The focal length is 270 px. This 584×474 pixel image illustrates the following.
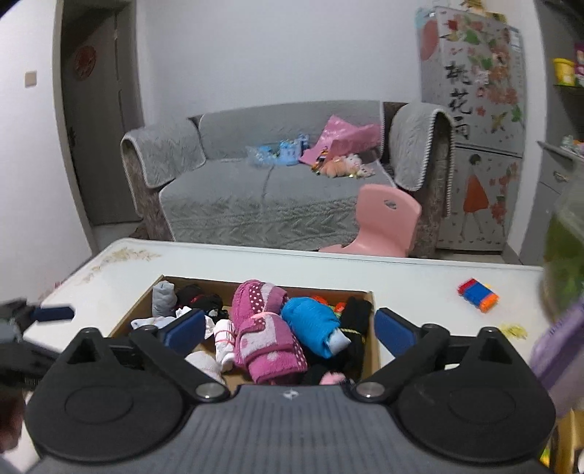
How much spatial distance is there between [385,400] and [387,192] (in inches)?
33.91

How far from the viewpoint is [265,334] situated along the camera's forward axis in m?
0.267

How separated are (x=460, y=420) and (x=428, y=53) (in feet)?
5.307

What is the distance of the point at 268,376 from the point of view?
23.9 cm

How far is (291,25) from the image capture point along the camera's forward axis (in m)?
1.286

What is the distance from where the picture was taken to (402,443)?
0.123 ft

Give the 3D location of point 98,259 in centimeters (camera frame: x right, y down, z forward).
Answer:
(-48.2, 2.9, 56.5)

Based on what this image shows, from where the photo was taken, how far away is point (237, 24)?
4.344 ft

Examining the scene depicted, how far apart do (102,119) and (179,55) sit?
2.751ft

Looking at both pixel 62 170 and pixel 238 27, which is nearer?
pixel 62 170

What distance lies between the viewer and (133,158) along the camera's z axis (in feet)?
3.981

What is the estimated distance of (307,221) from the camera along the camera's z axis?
1.142 meters

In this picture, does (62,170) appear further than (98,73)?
No

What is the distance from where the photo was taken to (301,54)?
4.525 feet

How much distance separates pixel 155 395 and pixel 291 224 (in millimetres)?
1125

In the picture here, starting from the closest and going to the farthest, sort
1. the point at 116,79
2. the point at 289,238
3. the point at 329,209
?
the point at 329,209, the point at 289,238, the point at 116,79

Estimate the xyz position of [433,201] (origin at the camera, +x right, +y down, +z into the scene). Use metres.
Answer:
(0.595, -0.193, 1.000)
